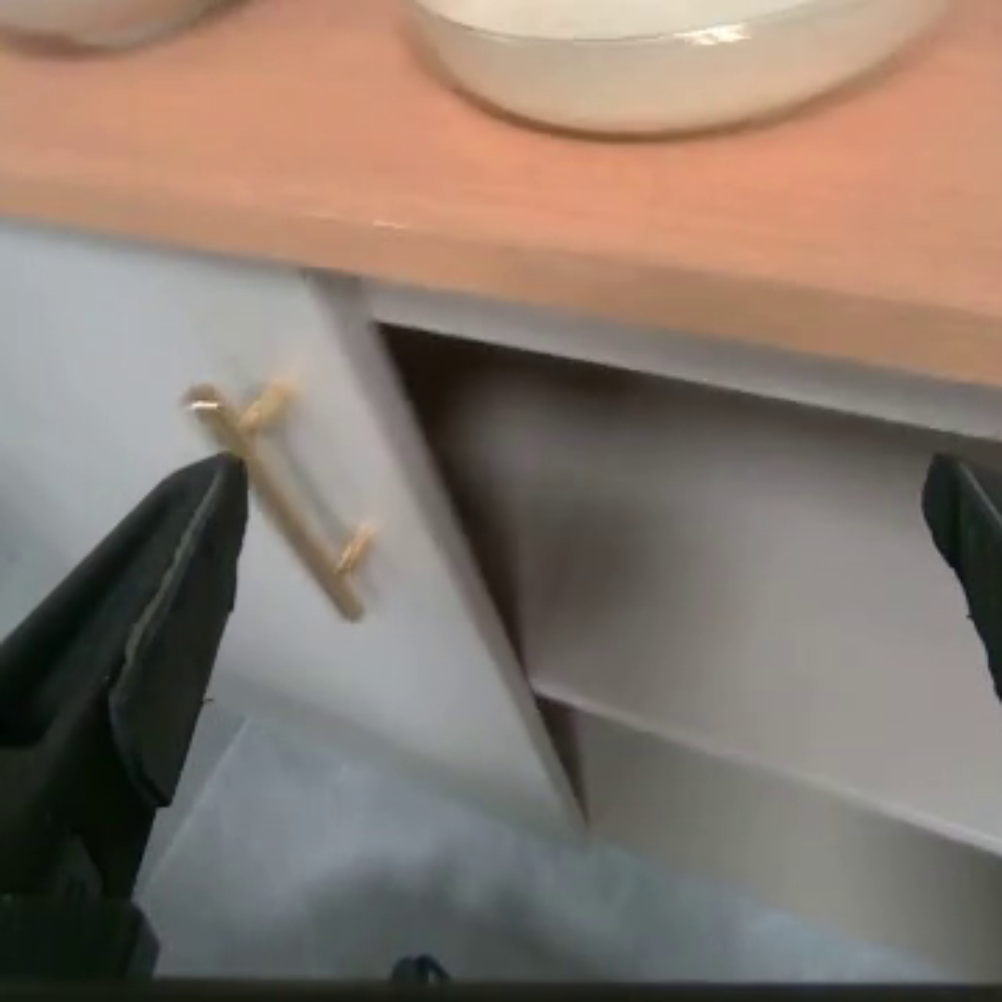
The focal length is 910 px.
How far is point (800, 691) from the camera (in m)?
0.511
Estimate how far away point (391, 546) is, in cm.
39.0
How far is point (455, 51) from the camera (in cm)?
20.3
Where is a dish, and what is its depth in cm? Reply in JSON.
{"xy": [669, 51], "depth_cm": 17.6}
